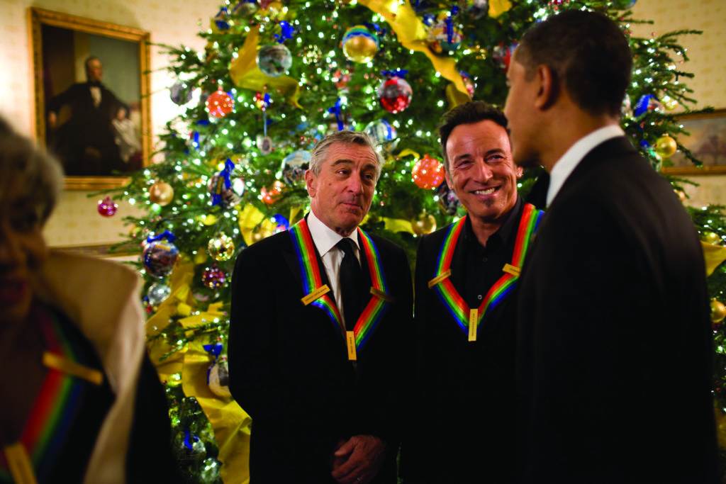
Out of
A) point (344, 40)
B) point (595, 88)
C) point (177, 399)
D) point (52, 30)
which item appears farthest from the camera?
point (52, 30)

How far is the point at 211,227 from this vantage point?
3221mm

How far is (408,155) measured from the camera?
9.74 feet

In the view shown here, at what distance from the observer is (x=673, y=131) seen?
3006 millimetres

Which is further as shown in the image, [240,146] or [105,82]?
[105,82]

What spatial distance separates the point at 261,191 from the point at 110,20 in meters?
4.64

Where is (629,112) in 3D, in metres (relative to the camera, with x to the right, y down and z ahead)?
(1.42, -0.69, 2.68)

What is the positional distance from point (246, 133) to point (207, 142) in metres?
0.28

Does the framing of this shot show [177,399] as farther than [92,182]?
No

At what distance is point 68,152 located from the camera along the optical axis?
223 inches

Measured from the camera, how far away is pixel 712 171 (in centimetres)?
637

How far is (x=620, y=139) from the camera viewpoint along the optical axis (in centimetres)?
109

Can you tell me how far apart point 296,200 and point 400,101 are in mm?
796

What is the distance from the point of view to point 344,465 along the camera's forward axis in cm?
163

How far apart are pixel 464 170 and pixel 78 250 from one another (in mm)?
5613

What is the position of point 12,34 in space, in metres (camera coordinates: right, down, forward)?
(-3.71, -2.20, 5.33)

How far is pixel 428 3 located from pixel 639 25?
581 cm

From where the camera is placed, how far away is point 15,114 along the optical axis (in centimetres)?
84

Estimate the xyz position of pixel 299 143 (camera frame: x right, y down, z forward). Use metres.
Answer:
(-0.40, -0.62, 3.19)

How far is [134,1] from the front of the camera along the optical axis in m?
6.23

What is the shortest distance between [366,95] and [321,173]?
1.42m

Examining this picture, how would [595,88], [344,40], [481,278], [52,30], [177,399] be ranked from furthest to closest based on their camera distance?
1. [52,30]
2. [177,399]
3. [344,40]
4. [481,278]
5. [595,88]

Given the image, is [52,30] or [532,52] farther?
[52,30]
